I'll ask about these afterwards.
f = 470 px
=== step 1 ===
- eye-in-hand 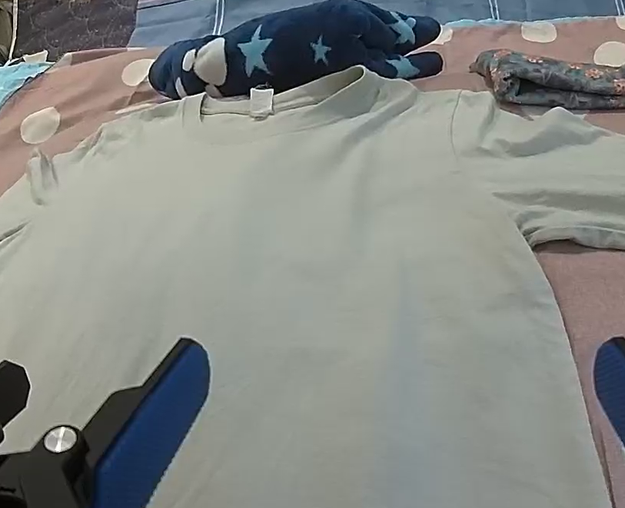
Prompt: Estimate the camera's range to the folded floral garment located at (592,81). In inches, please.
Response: ~14.1 in.

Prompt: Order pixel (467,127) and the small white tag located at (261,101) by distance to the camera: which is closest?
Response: Pixel (467,127).

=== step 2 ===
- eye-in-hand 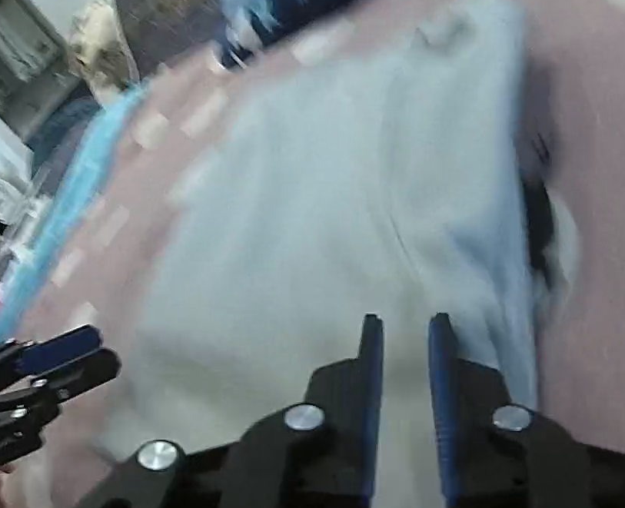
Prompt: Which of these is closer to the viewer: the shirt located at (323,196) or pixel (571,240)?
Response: Pixel (571,240).

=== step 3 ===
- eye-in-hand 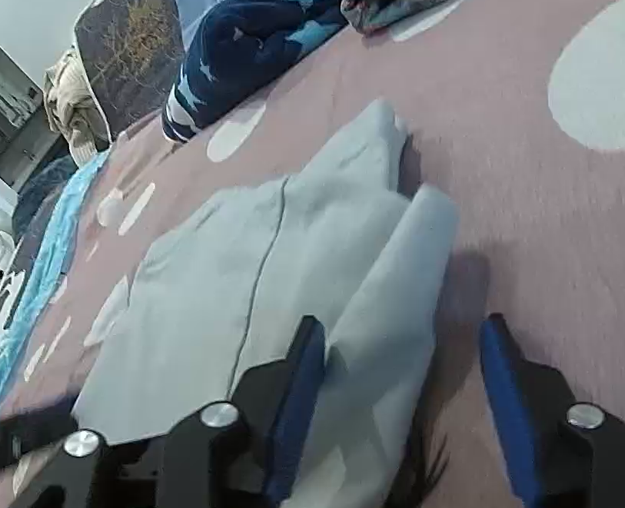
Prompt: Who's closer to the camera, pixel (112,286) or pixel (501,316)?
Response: Pixel (501,316).

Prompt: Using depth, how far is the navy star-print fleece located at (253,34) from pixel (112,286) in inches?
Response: ~10.5 in.

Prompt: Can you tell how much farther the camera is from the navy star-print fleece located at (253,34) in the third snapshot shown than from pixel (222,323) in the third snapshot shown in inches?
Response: ~8.6 in.

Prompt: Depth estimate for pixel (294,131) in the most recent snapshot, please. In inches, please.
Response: ~11.9 in.

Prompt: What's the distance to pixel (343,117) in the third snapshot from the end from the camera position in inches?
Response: ~16.7 in.

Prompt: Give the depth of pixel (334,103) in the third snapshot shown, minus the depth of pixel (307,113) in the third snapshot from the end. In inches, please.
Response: -5.5 in.

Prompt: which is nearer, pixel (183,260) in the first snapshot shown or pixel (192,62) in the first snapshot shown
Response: Pixel (183,260) in the first snapshot shown.

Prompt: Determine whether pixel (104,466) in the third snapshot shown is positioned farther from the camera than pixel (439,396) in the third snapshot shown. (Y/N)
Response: N.

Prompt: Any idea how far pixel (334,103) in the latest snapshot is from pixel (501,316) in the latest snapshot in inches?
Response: ~8.0 in.

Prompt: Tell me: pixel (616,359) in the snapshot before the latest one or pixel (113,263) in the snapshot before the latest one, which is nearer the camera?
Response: Pixel (616,359) in the snapshot before the latest one.

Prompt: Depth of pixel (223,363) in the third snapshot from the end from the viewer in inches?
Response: ~9.5 in.

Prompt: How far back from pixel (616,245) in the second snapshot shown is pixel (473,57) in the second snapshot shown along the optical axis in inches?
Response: ~2.8 in.

